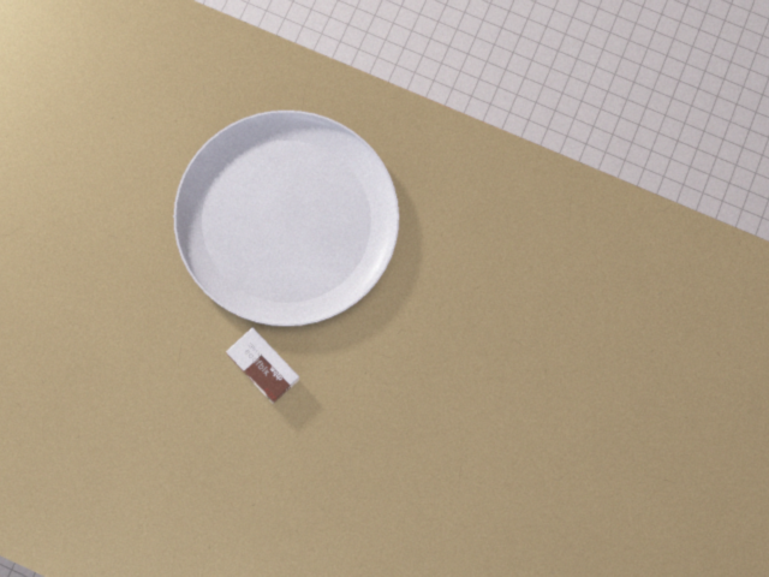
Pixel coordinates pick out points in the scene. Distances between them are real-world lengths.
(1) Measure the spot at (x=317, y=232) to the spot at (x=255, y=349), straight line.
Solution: 128 mm
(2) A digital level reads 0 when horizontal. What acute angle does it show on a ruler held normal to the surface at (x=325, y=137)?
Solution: 70 deg
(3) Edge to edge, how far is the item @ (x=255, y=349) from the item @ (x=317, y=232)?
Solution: 6 mm
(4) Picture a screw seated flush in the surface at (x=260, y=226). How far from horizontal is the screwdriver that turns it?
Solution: 90 deg
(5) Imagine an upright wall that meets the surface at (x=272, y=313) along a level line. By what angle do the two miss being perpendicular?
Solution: 23 deg
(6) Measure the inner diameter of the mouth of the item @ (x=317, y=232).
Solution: 205 mm
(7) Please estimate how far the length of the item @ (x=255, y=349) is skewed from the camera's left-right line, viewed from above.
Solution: 46 deg
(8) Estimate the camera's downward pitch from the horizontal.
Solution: 76 deg
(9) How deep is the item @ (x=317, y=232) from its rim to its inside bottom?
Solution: 15 mm
